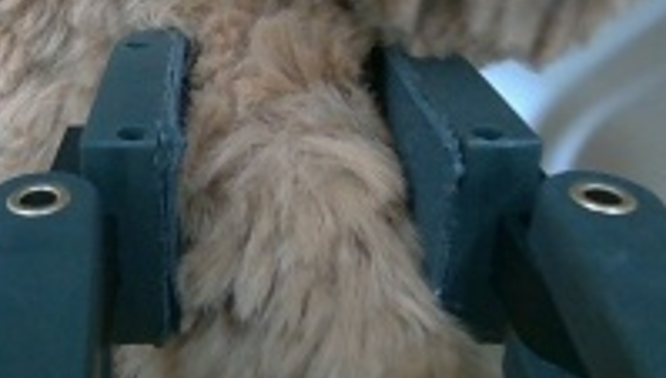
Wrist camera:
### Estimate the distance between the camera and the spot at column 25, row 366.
Roughly 5.4cm.

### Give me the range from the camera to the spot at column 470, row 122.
Roughly 8.8cm.

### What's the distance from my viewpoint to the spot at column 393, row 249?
Roughly 9.4cm.

